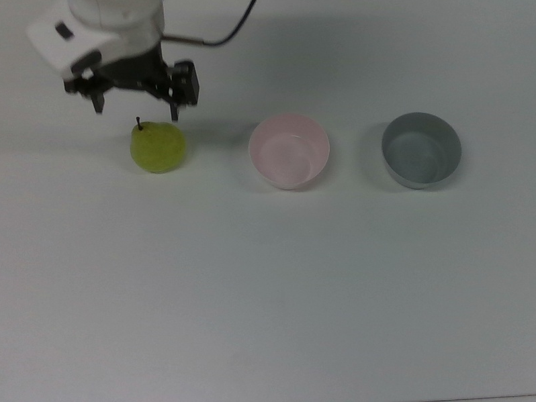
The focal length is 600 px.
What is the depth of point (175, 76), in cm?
68.9
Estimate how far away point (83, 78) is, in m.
0.717
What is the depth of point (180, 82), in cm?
68.6
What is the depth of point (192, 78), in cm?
70.7
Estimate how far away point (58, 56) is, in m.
0.560
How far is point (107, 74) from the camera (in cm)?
64.0
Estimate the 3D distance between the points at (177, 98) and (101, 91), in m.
0.087
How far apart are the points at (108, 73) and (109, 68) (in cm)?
0.8
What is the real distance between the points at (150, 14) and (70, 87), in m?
0.194
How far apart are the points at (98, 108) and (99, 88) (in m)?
0.058
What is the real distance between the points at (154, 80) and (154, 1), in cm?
13.8
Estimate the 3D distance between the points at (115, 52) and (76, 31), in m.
0.038
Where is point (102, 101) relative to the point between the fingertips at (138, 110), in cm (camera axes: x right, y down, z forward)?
-4.1, -1.1, -1.2
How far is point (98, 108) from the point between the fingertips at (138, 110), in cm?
4.8
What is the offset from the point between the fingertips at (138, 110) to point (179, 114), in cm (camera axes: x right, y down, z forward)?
5.5, 0.6, -0.8
